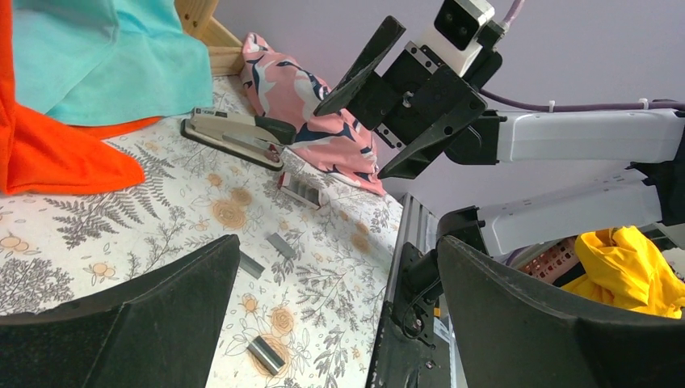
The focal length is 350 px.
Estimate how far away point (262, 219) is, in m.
0.447
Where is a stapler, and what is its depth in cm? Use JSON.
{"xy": [243, 135], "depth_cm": 50.1}
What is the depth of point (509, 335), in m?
0.086
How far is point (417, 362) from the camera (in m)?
0.441
